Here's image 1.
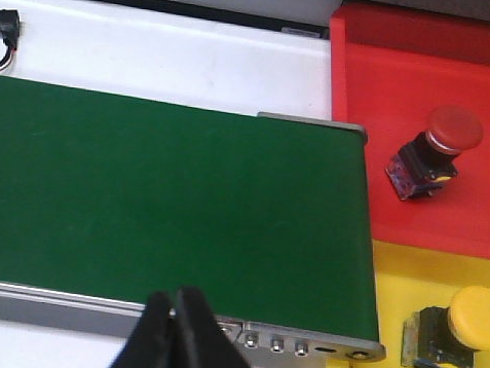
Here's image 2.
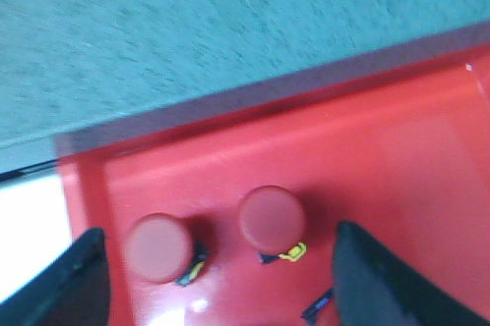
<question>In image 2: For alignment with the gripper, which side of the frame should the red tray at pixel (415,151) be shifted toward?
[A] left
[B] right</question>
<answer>A</answer>
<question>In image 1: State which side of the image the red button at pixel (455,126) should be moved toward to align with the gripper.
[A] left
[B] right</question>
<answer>A</answer>
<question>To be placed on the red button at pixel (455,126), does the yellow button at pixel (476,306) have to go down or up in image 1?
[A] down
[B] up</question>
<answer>B</answer>
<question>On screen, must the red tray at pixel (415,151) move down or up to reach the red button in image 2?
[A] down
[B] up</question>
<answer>A</answer>
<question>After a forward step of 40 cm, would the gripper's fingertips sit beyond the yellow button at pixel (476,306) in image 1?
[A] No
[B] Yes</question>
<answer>B</answer>
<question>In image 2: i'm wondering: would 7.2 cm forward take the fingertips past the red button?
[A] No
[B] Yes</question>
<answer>A</answer>
